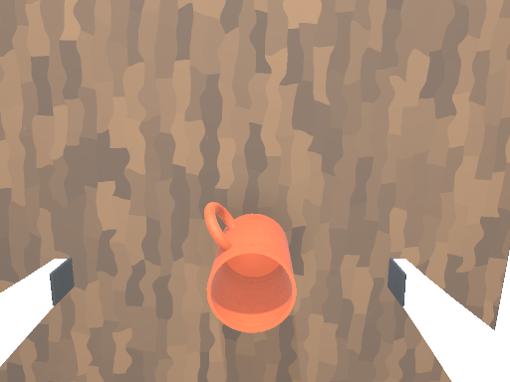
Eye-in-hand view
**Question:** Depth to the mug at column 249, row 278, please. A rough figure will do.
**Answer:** approximately 0.46 meters

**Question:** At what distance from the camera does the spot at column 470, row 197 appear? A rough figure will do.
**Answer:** approximately 0.45 meters

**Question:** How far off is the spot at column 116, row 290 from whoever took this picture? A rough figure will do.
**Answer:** approximately 0.47 meters

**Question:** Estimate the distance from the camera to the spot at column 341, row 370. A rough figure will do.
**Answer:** approximately 0.49 meters

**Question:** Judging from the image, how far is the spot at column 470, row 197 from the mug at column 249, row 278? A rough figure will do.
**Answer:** approximately 0.25 meters

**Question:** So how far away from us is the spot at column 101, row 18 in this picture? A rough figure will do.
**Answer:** approximately 0.41 meters

